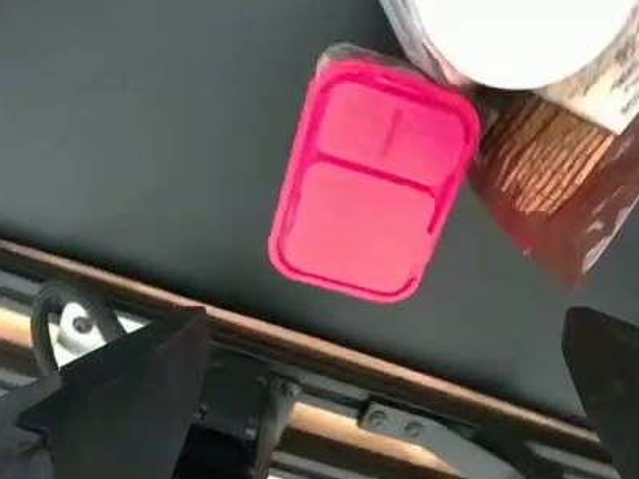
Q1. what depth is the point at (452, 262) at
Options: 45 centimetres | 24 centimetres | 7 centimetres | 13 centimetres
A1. 24 centimetres

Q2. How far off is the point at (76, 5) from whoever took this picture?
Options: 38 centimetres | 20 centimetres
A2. 20 centimetres

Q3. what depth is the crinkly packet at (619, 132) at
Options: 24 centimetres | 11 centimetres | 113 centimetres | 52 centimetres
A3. 11 centimetres

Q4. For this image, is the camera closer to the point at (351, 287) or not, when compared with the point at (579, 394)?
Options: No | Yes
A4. No

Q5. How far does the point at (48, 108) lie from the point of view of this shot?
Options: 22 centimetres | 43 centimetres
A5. 22 centimetres

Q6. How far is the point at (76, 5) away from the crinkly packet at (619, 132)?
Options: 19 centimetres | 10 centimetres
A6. 19 centimetres

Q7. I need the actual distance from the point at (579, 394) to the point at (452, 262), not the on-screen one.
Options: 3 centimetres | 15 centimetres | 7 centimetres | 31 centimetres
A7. 15 centimetres

